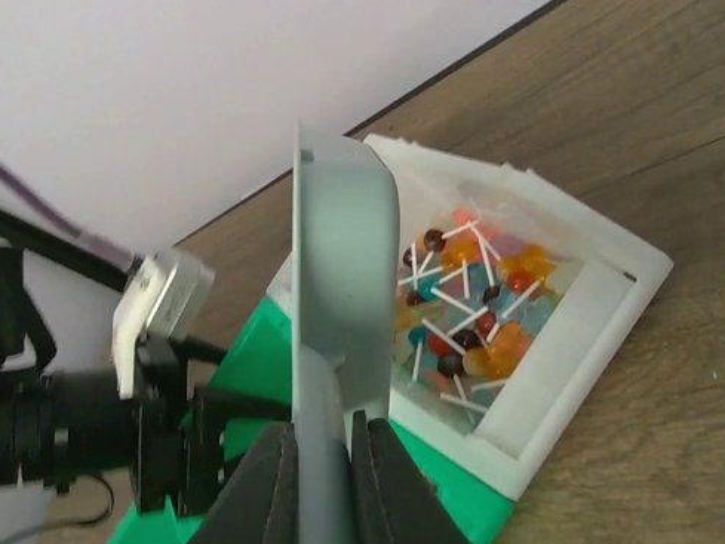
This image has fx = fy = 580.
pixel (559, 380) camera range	0.25 metres
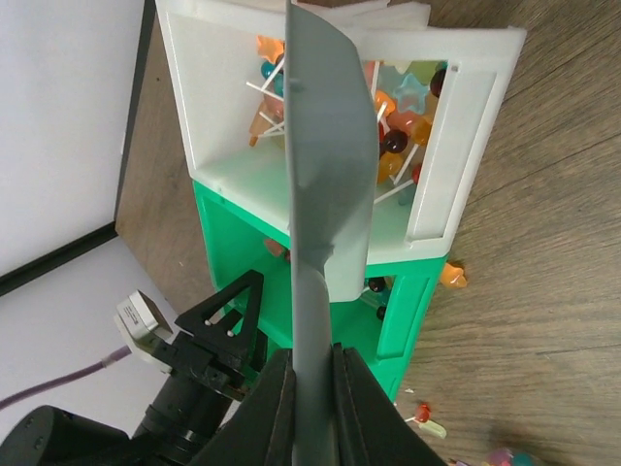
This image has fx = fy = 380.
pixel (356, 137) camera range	0.10 metres
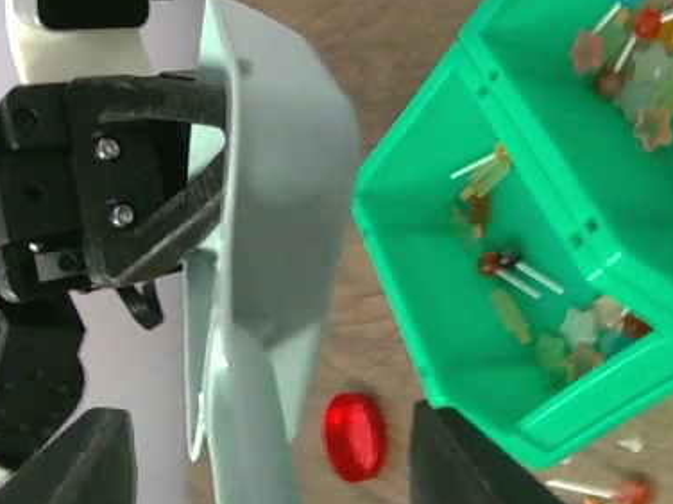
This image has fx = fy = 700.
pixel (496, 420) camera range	0.36 metres
